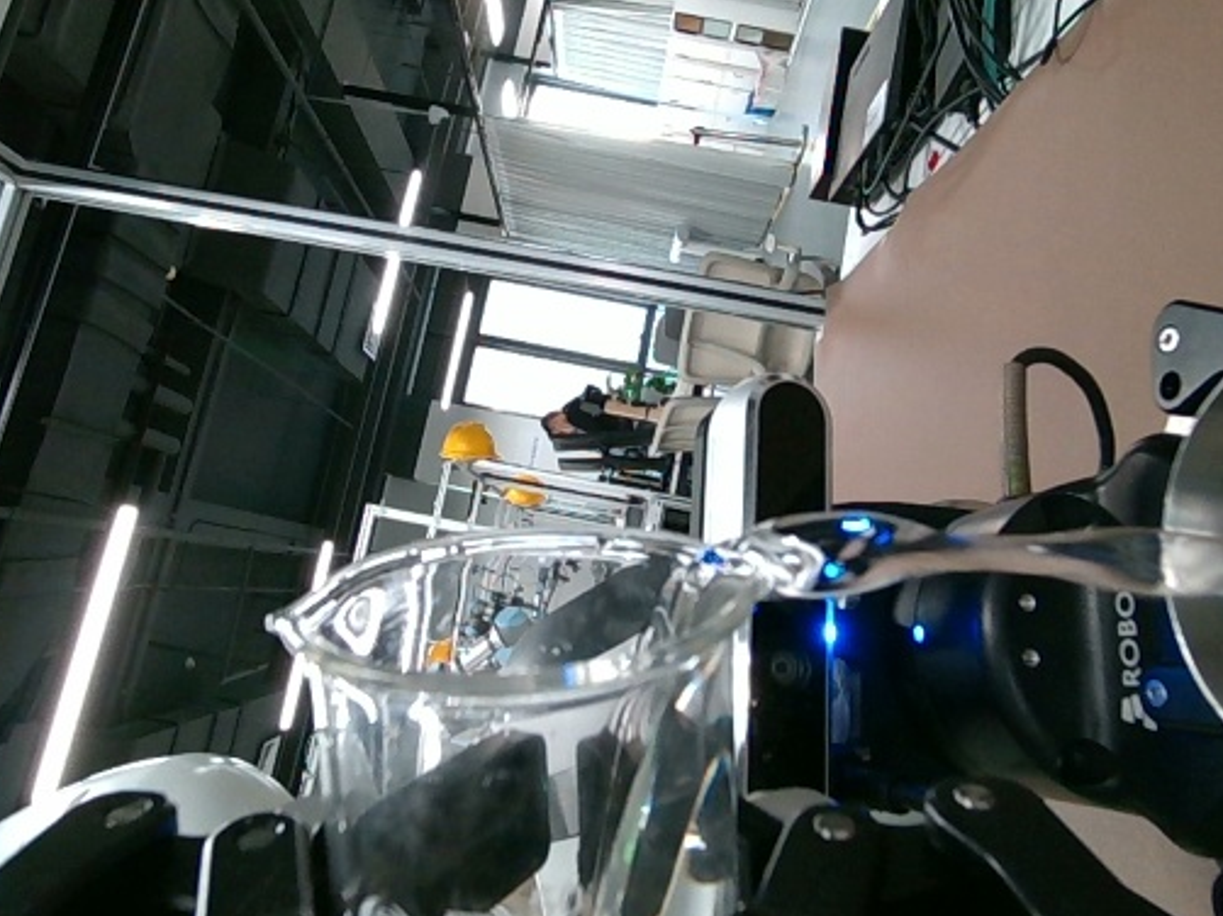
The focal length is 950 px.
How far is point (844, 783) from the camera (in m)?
0.21
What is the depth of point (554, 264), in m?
1.32
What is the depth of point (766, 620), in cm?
21.4
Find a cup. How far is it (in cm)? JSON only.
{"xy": [525, 690], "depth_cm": 9.6}
